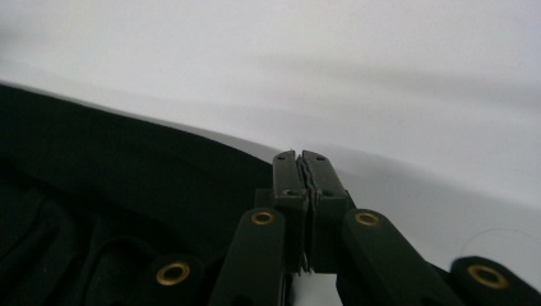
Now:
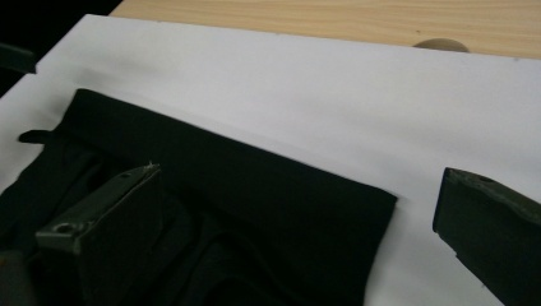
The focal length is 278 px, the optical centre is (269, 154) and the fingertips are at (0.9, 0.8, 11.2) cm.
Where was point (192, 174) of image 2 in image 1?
[88, 169]
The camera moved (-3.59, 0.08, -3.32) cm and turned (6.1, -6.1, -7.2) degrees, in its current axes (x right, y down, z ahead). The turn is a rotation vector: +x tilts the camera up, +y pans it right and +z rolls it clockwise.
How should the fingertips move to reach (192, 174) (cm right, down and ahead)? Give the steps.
Same point in image 1: (88, 169)
Lens distortion: small
Without the rotation = (88, 169) rotated by (-6.1, 6.1, 7.2) degrees = (124, 177)
Shift in x = 124 - 192 = -68 px
Pixels from centre = 124 - 269 = -145 px
Depth = (focal length * move right - pixels from centre * move ahead) / shift = (278 * (-3.59) - (-145) * (-3.32)) / (-68) = (-998.02 - 481.4) / (-68) = -1479.42 / (-68) = 21.8 cm
Right of the camera = (x - centre x) * depth / focal length = (192 - 269) * 21.8 / 278 = -6.0 cm
Down from the camera = (y - centre y) * depth / focal length = (174 - 154) * 21.8 / 278 = 1.6 cm
From the fingertips = (right, down, depth) - fingertips = (-6.0, 1.6, 21.8) - (0.9, 0.8, 11.2) = (-6.9, 0.8, 10.6) cm
If I closed now, would that point be between the fingertips? no
